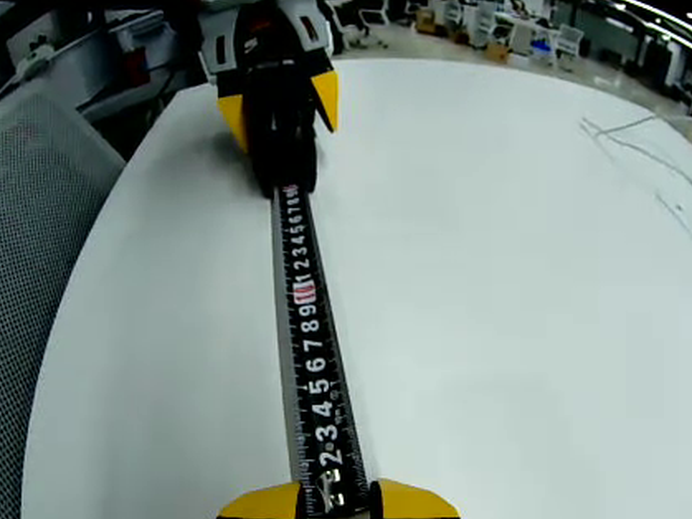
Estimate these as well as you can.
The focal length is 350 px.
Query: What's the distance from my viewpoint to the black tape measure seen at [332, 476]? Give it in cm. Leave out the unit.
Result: 11.8
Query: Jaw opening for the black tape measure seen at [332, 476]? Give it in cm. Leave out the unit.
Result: 2.4
